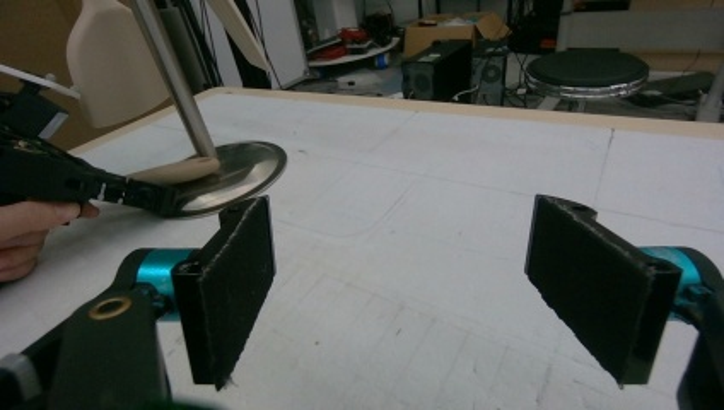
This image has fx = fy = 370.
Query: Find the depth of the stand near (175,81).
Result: 12.6 inches.
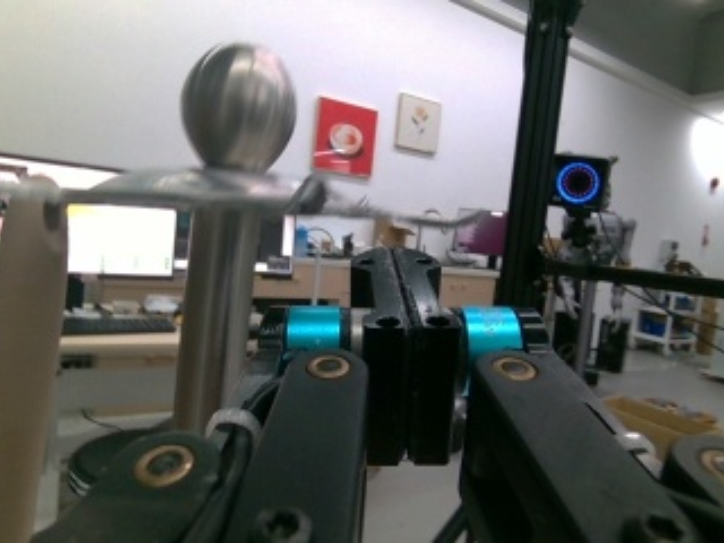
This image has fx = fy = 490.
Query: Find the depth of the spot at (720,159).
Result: 225.5 inches.
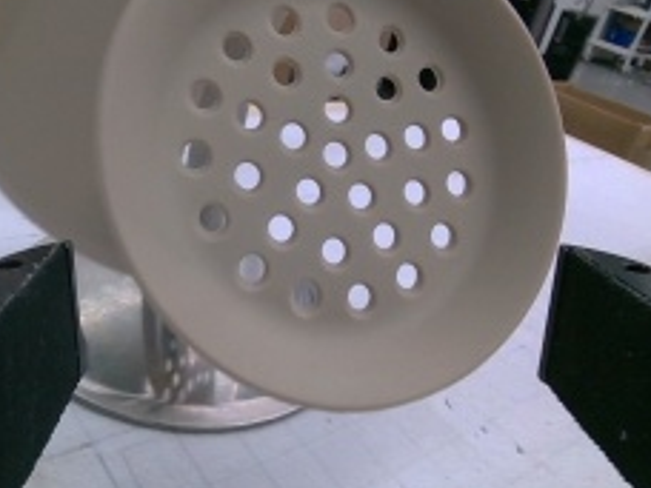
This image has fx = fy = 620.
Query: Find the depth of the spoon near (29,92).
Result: 6.0 inches.
